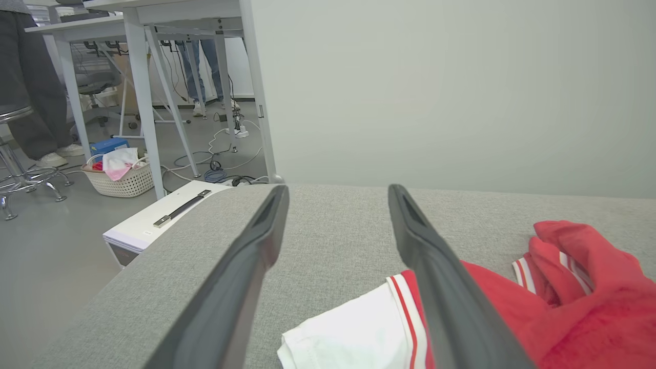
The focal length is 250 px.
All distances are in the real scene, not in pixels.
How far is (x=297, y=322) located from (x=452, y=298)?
21.1 centimetres

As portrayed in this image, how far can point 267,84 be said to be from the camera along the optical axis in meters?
0.65

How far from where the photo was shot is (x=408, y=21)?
51.8 centimetres

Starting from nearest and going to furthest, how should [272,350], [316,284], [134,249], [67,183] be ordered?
[272,350] < [316,284] < [134,249] < [67,183]

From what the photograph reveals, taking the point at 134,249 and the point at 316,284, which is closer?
the point at 316,284

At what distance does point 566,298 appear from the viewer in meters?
0.20

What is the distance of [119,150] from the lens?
4.166ft

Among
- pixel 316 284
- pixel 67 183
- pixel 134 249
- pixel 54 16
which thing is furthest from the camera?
pixel 67 183

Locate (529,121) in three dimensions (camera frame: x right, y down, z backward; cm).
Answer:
(47.2, -12.6, -56.6)

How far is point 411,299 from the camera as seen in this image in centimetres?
23.8

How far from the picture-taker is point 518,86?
0.54 m

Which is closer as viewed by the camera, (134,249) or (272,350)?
(272,350)

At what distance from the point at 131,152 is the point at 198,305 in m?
1.57

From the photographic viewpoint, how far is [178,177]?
135.9 centimetres

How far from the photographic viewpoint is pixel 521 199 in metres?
0.40

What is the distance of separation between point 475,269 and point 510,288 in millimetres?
30

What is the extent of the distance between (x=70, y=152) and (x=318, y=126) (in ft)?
6.80

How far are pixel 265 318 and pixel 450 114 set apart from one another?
57.8 cm

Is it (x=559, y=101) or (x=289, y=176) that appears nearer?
(x=559, y=101)

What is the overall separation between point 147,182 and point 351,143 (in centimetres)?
111.6

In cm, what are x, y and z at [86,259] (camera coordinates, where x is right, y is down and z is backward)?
(-86.0, 30.0, -85.7)

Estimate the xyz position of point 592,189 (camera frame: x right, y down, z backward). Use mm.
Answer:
(684, 35, -611)

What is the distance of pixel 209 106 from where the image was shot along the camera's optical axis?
2803 mm
